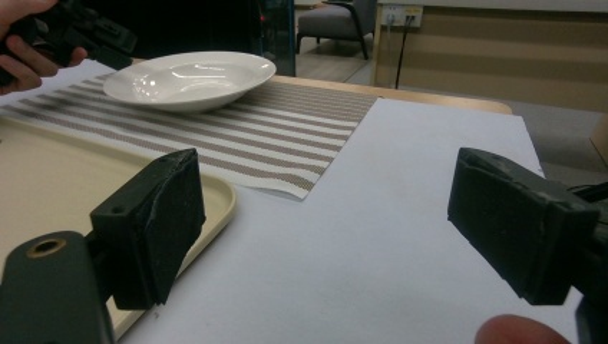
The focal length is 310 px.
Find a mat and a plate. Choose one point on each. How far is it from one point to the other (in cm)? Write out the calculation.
Mat: pixel (287, 135), depth ≈ 33.2 cm
Plate: pixel (190, 78), depth ≈ 46.5 cm
Offset in the image plane ≈ 18.3 cm
Depth offset = 46.5 - 33.2 = 13.3 cm
Straight-line distance = √(offset in the image plane² + depth offset²) = √(18.3² + 13.3²) = 22.6 cm
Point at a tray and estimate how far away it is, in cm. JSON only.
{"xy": [58, 194], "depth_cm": 24.7}
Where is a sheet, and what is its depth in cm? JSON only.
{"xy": [400, 215], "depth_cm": 22.6}
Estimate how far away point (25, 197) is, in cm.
24.5
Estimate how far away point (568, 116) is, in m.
2.080
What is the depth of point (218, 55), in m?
0.486
